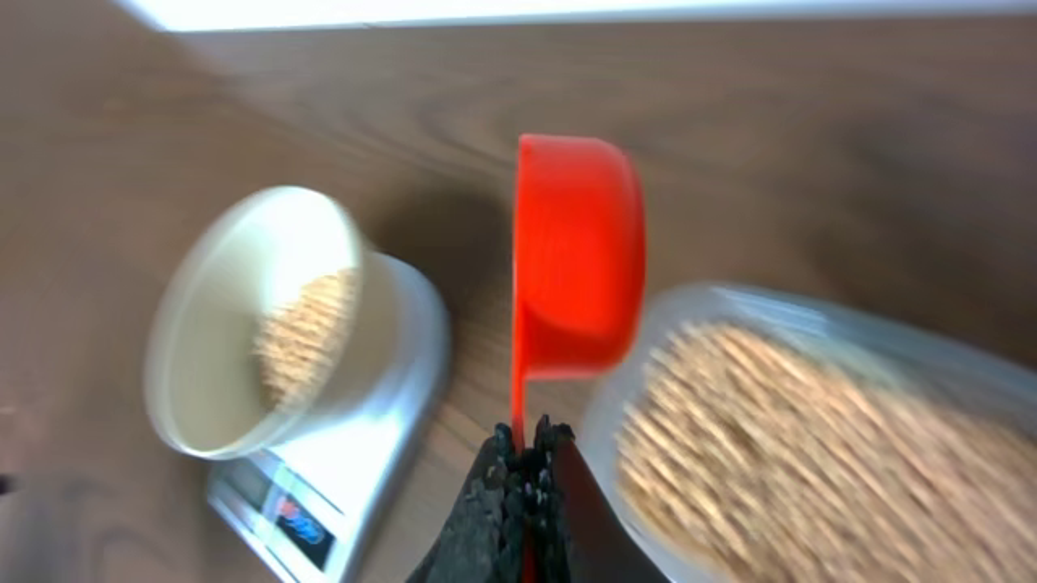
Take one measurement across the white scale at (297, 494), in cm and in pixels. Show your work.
Actual size ≈ 20.3 cm
Opposite edges: (258, 552), (445, 316)
Size in the image = √((445 - 258)² + (552 - 316)²) = 301 px
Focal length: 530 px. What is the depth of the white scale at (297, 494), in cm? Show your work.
Depth = focal length × actual size / size in the image = 530 × 20.3 / 301 = 35.7 cm
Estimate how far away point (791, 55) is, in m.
0.32
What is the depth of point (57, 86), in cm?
80.0
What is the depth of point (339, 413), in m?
0.30
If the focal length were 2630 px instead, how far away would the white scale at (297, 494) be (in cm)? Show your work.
Depth = focal length × actual size / size in the image = 2630 × 20.3 / 301 = 177.4 cm
